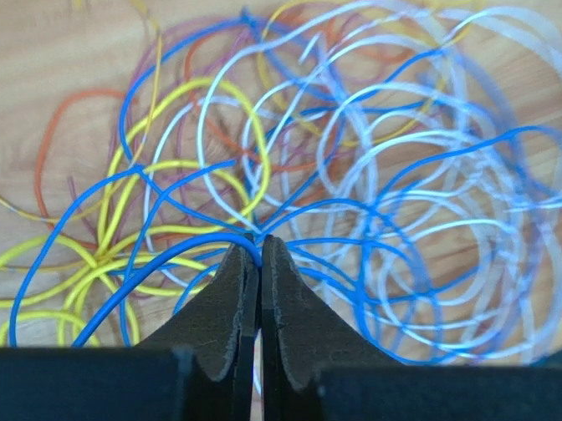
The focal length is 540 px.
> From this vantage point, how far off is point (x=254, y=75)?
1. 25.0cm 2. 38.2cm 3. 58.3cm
1. 25.0cm
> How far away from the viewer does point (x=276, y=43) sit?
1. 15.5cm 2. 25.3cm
2. 25.3cm
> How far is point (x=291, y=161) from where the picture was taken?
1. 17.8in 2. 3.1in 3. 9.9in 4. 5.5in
3. 9.9in
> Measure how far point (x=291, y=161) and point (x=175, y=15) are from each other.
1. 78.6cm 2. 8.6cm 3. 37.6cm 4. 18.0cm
2. 8.6cm
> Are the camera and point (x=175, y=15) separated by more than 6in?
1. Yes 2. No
1. Yes
